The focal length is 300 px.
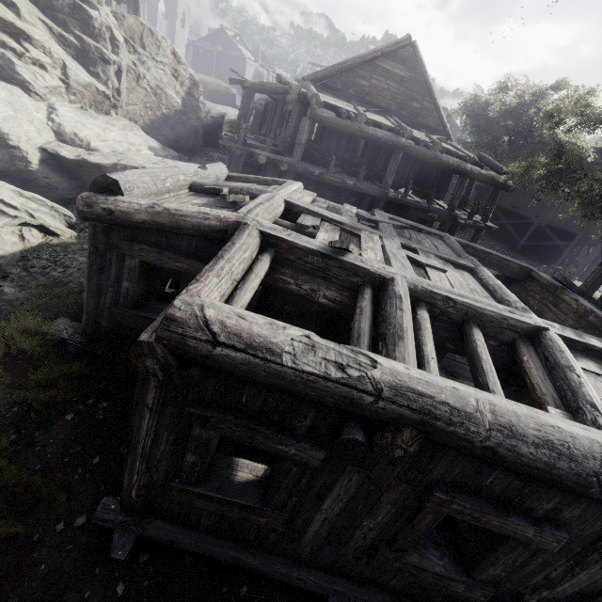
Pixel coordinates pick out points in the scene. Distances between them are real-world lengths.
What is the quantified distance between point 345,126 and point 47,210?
438 inches

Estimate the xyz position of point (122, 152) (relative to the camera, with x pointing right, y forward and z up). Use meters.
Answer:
(-5.91, 9.98, 4.91)

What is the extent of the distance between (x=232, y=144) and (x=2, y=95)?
6.83m

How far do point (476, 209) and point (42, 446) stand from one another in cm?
1897

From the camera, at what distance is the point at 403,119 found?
1548cm

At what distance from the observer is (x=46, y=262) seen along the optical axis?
716cm

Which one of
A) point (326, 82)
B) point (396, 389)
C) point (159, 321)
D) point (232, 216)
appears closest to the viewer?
point (396, 389)

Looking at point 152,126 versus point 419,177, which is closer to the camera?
point 152,126

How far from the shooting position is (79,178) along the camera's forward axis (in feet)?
31.4

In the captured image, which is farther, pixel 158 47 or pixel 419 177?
pixel 419 177

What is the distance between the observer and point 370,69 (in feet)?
46.1

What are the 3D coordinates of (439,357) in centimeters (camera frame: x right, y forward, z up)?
(325, 705, -133)

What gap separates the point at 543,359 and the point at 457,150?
51.0ft

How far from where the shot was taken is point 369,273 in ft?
13.8

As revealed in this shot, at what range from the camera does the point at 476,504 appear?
2.75 meters

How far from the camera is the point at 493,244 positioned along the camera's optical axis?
2706 centimetres

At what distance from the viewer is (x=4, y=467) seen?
3.79 metres

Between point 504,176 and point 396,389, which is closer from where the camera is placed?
point 396,389

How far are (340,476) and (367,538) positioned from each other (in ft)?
3.32

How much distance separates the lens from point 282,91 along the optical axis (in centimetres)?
1739

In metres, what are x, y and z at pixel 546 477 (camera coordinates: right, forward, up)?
(2.04, 2.51, -1.47)

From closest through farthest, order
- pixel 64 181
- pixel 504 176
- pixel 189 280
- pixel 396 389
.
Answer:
1. pixel 396 389
2. pixel 189 280
3. pixel 64 181
4. pixel 504 176

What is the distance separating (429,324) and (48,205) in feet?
33.3
